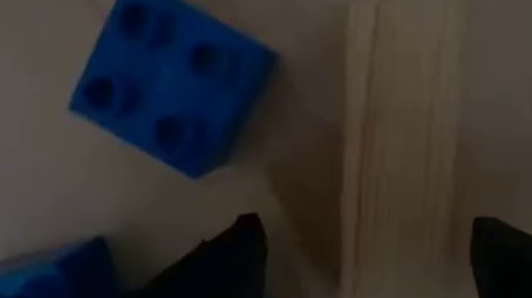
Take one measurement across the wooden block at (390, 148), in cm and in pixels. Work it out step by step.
Real size ≈ 2.6 cm
Edges: (345, 147), (455, 151)
Apparent size = sqrt((455 - 345)^2 + (151 - 147)^2) = 110 px
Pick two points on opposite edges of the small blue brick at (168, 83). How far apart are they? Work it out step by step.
Real size ≈ 3.1 cm
Edges: (136, 144), (205, 14)
Apparent size = sqrt((205 - 136)^2 + (144 - 14)^2) = 147 px
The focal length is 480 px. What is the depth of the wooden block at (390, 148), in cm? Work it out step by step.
Distance from the camera = focal length * real size / apparent size = 480 * 2.6 / 110 = 11.3 cm
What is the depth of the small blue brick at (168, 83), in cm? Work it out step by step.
Distance from the camera = focal length * real size / apparent size = 480 * 3.1 / 147 = 10.1 cm
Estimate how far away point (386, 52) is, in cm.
11.2
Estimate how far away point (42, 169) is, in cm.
12.5
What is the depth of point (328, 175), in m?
0.120
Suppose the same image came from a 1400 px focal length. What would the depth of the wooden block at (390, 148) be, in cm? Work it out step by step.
Distance from the camera = focal length * real size / apparent size = 1400 * 2.6 / 110 = 33.1 cm
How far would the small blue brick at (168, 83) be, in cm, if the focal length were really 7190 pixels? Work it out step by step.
Distance from the camera = focal length * real size / apparent size = 7190 * 3.1 / 147 = 151.6 cm
